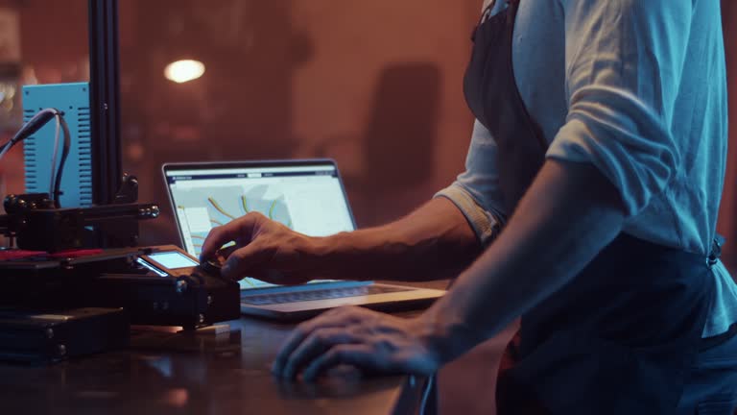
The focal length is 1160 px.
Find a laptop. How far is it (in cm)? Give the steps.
Position in the image: (285, 206)
Opposite edges: (168, 163), (425, 305)
Size in the image = sqrt((425 - 168)^2 + (305 - 163)^2) = 294 px
Real size ≈ 42.0 cm
Depth = focal length * real size / size in the image = 1160 * 42.0 / 294 = 165.7 cm
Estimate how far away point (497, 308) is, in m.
1.02
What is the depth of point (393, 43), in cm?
210.9
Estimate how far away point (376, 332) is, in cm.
104.2
